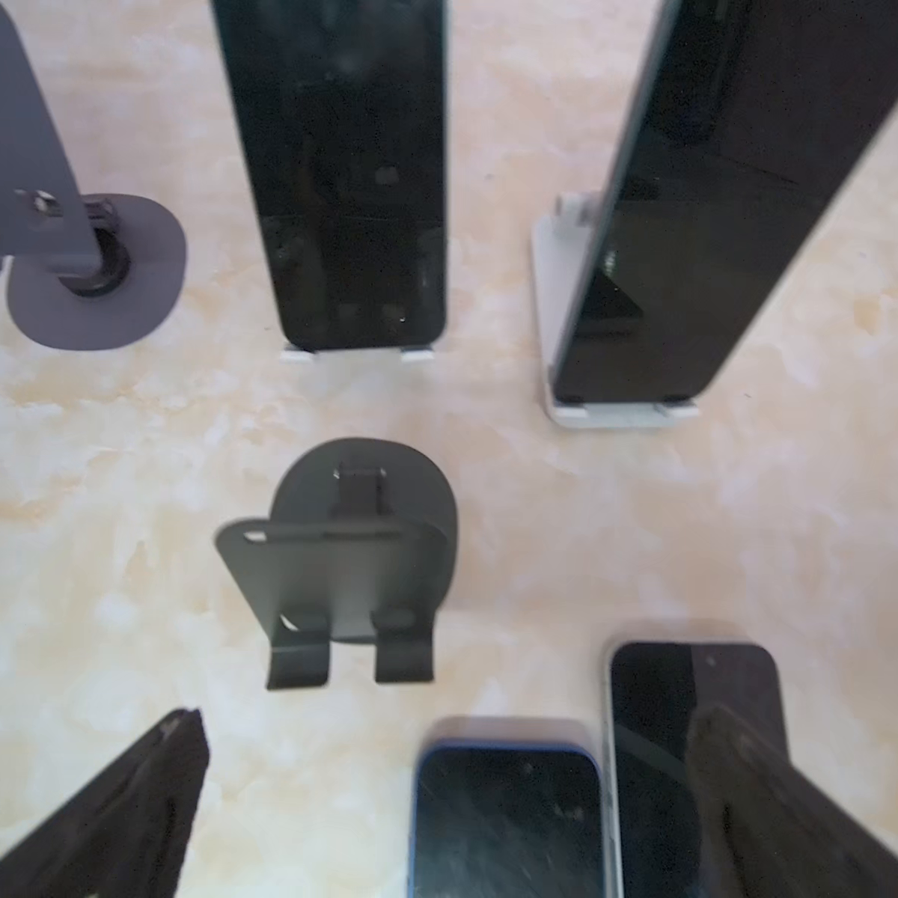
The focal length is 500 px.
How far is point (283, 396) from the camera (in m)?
0.23
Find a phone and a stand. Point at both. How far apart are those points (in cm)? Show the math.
Phone: at (509, 802), depth ≈ 18.7 cm
Stand: at (384, 488), depth ≈ 21.9 cm
Difference across the image ≈ 11.8 cm
Depth difference = 21.9 - 18.7 = 3.2 cm
Distance = sqrt(difference across the image^2 + depth difference^2) = sqrt(11.8^2 + 3.2^2) = 12.2 cm
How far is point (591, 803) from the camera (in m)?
0.19
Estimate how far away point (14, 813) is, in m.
0.18
